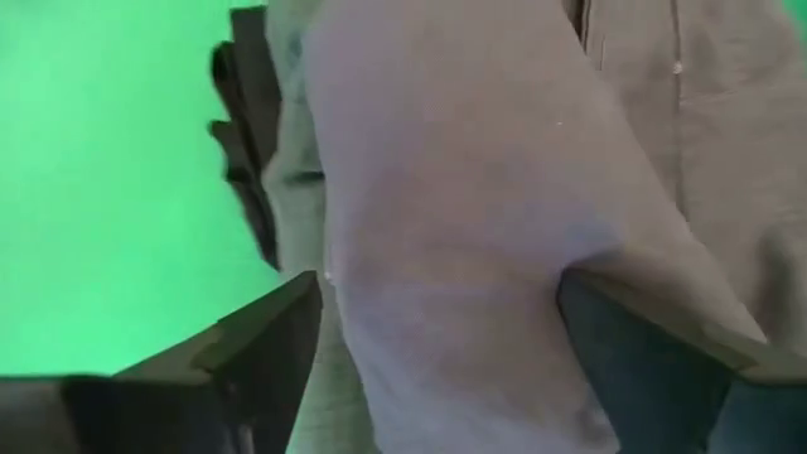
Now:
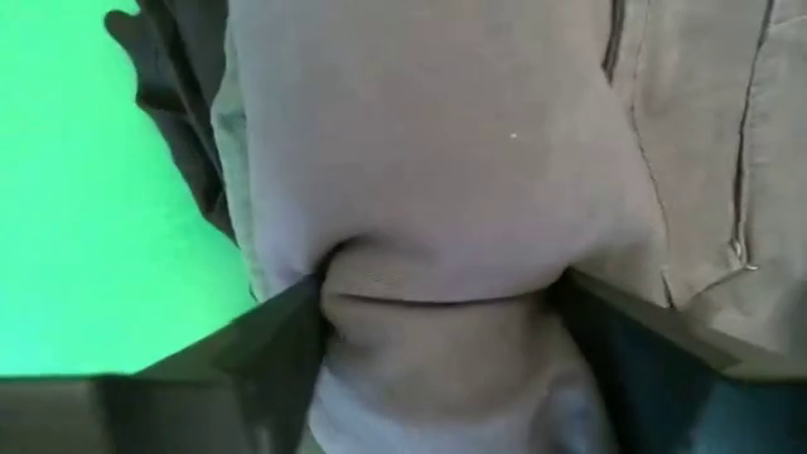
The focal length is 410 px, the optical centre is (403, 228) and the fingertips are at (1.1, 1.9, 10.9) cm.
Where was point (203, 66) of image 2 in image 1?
[262, 147]
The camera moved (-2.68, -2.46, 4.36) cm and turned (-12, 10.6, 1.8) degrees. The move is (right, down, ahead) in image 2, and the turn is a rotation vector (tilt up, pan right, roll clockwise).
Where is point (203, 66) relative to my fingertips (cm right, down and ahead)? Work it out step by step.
In image 1: (262, 147)
Lens distortion: too large to triangulate
Estimated depth ≈ 14.4 cm
Right of the camera = (x − centre x) × depth / focal length = (203 − 403) × 14.4 / 410 = -7.0 cm
Down from the camera = (y − centre y) × depth / focal length = (66 − 228) × 14.4 / 410 = -5.7 cm
Offset = (right, down, depth) − fingertips = (-7.0, -5.7, 14.4) − (1.1, 1.9, 10.9) = (-8.1, -7.6, 3.5) cm
Would the fingertips close on that exact spot? no
